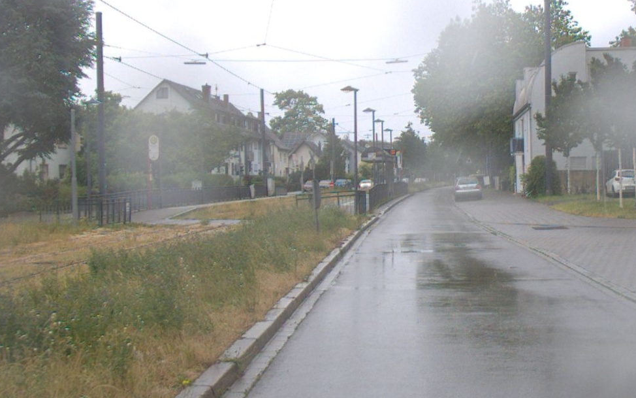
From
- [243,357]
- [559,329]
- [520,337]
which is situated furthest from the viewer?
[559,329]

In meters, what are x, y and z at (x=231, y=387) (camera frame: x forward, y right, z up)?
(7.78, -0.62, -1.30)

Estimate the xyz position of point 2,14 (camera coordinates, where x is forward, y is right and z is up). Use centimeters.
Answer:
(5265, -1510, 849)

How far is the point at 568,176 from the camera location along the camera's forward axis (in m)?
58.1

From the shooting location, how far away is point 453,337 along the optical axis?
1015cm

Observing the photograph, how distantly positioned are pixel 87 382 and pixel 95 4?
50934mm

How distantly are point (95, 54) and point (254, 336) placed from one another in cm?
4989

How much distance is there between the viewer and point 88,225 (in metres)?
35.4

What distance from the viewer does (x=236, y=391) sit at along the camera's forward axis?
291 inches

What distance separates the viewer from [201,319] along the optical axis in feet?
31.2

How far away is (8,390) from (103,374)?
2.64 ft

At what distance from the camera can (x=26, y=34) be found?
171 ft

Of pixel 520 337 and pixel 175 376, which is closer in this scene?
pixel 175 376

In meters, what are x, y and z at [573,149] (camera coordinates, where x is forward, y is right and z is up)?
(65.42, 16.16, 2.96)

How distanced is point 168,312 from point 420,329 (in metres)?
2.67

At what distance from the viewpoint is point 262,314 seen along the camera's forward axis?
11.2m

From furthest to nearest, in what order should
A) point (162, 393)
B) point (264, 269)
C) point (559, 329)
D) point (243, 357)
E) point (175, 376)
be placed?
point (264, 269) > point (559, 329) > point (243, 357) > point (175, 376) > point (162, 393)

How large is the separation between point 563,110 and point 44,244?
3524 cm

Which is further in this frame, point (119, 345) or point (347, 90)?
point (347, 90)

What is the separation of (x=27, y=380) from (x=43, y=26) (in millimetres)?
48693

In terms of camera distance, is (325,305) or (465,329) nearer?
(465,329)

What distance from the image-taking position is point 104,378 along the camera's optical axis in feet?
23.2

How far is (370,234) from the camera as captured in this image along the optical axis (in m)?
28.5
